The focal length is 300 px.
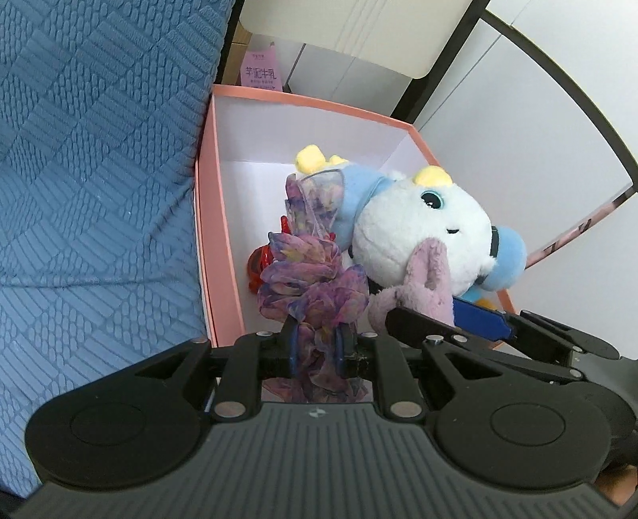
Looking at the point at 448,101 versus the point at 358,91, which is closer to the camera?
the point at 448,101

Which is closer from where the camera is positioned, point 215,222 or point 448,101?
point 215,222

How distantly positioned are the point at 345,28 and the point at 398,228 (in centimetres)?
25.5

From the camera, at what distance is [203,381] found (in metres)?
0.08

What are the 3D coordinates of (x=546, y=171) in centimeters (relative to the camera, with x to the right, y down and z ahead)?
(32.0, -11.6, 32.1)

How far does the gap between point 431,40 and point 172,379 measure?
0.47 m

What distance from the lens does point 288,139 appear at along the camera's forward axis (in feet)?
1.19

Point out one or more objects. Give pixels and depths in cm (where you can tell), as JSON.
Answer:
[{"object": "purple sheer scarf", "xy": [314, 275], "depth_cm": 14.4}, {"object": "blue textured cushion", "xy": [92, 179], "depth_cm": 25.8}, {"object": "pink box", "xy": [209, 223]}]

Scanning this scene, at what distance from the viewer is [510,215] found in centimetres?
38.2

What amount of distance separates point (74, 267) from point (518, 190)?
1.876ft

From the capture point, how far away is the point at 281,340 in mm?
104

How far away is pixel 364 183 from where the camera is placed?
0.949 feet

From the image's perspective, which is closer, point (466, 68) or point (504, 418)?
point (504, 418)

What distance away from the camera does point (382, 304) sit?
0.17 m

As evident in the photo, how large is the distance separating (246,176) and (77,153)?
21.8 cm

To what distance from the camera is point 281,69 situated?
1.04 metres

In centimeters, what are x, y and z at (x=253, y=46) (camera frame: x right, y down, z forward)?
(-23.3, -71.0, 83.3)

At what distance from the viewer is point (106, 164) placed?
0.842 ft
